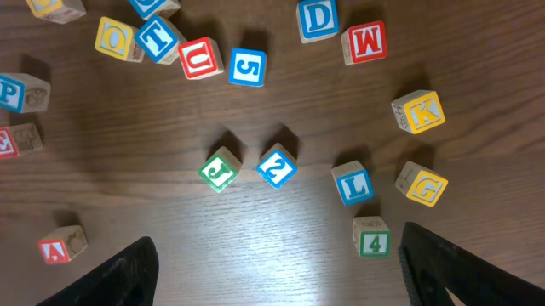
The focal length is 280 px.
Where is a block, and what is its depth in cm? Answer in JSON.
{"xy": [417, 107], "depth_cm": 24.4}
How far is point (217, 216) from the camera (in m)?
0.315
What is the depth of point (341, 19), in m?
0.257
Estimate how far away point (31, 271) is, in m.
0.348
